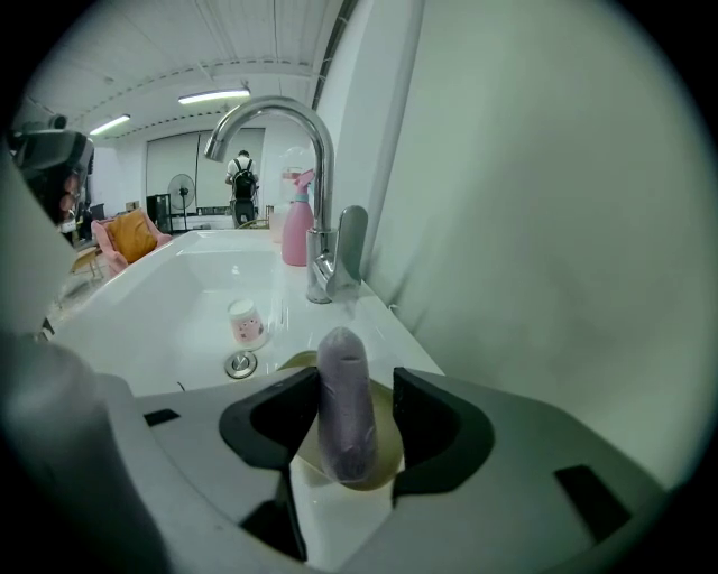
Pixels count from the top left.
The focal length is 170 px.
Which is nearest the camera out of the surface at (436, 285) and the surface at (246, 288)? The surface at (436, 285).
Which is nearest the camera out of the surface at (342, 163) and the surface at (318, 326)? The surface at (318, 326).
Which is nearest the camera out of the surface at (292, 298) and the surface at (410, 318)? The surface at (292, 298).
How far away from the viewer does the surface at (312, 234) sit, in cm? About 22.2 cm.
